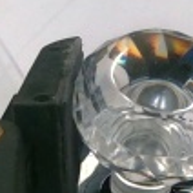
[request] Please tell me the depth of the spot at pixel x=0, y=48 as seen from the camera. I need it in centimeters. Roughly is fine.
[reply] Roughly 28 cm
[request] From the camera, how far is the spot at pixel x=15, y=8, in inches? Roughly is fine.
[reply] Roughly 18 in
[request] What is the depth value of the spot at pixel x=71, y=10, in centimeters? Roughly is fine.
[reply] Roughly 45 cm
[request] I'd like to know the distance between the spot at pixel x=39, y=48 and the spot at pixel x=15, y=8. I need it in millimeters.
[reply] Roughly 88 mm
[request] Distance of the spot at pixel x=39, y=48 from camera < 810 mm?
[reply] Yes
